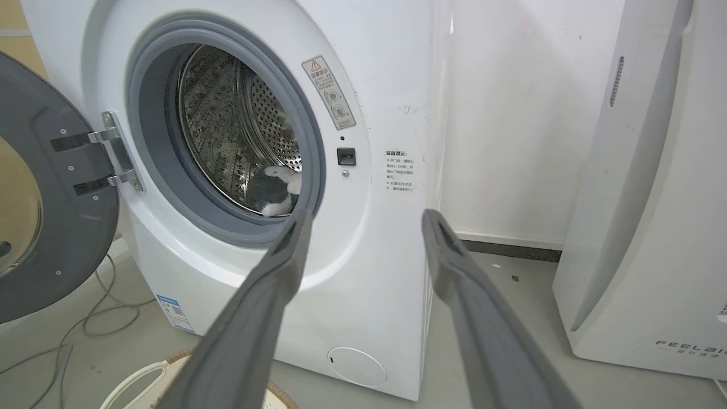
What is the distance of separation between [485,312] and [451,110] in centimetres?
74.6

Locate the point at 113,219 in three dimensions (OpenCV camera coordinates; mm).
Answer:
(-442, 32, 482)

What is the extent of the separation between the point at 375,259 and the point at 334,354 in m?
0.251

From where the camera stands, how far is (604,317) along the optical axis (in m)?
0.486

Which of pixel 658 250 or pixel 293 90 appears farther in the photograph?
pixel 658 250

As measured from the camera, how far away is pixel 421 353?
439 millimetres

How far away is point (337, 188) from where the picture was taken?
0.364m

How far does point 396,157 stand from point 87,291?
1.164m

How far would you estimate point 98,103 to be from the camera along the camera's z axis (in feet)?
1.424

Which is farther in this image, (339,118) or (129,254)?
(129,254)

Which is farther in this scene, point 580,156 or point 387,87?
point 580,156

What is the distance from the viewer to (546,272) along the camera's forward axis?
802 millimetres

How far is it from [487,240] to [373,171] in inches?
27.67

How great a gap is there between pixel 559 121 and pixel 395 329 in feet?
2.048

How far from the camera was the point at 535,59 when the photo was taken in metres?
0.626

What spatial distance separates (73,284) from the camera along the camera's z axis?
47.8cm

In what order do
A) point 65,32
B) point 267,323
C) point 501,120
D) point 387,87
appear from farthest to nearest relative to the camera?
point 501,120 > point 65,32 > point 387,87 > point 267,323

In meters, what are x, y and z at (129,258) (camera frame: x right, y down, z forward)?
(-0.888, 0.216, 1.039)

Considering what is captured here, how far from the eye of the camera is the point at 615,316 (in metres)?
0.477

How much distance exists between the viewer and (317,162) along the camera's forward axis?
354 millimetres

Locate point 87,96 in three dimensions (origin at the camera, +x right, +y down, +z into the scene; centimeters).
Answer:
(-43.3, -16.6, 42.1)

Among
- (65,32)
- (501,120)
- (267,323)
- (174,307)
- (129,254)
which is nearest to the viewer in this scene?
(267,323)

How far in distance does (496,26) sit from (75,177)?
85.8 cm
